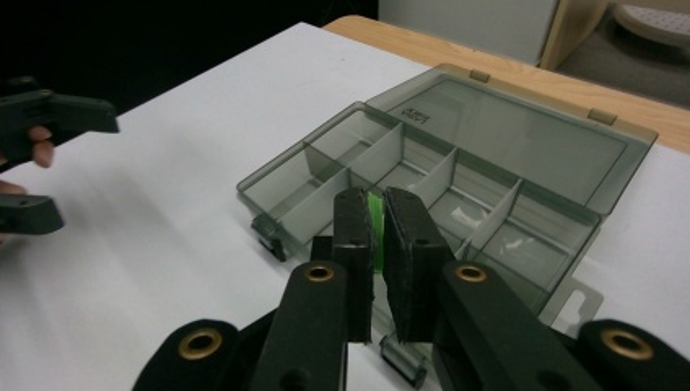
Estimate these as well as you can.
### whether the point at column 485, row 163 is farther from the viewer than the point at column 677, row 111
Nope.

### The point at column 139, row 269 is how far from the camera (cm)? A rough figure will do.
Approx. 26 cm.

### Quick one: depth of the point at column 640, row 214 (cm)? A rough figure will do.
Approx. 25 cm.

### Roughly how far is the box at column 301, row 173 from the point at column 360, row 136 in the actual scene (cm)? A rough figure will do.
Approx. 7 cm.

